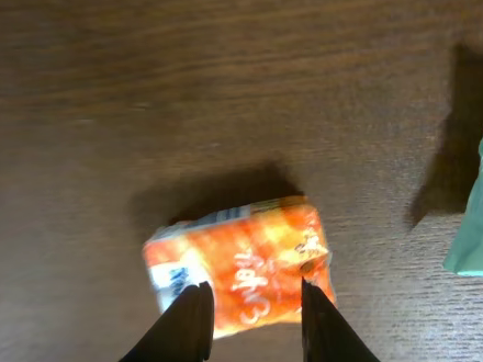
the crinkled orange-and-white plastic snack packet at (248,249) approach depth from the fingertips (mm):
49
